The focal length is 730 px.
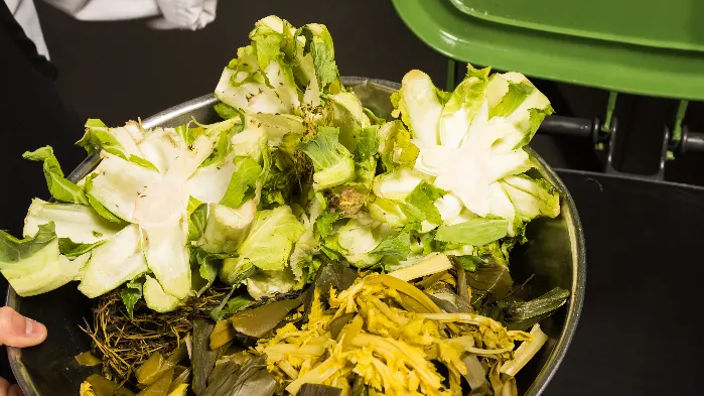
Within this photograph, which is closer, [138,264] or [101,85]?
[138,264]

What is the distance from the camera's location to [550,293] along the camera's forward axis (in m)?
0.65

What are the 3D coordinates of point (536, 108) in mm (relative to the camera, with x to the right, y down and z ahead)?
(179, -87, 700)

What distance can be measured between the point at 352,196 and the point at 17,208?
61 cm

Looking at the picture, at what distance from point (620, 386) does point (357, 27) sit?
103 centimetres

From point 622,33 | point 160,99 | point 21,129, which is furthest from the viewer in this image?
point 160,99

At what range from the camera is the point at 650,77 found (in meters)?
0.89

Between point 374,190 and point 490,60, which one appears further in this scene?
point 490,60

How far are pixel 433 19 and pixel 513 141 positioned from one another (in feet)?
1.04

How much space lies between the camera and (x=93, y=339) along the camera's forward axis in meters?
0.70

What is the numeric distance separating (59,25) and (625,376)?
5.25 ft

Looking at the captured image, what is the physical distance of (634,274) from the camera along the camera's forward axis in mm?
1024

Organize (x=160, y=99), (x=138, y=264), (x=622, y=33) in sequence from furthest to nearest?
(x=160, y=99), (x=622, y=33), (x=138, y=264)

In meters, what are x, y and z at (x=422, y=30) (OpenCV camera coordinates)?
(0.09, -0.22, 0.95)

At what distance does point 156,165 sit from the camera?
0.67 m

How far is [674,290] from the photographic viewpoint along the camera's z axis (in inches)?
40.0

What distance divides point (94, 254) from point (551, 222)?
1.41 feet

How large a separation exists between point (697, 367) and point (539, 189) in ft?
1.80

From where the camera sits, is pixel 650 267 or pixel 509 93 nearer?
pixel 509 93

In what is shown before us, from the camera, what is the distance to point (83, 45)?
1.93 metres

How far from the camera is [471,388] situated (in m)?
0.61

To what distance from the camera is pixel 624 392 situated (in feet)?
3.64

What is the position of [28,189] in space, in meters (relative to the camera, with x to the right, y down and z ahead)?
(-0.46, -0.01, 1.04)
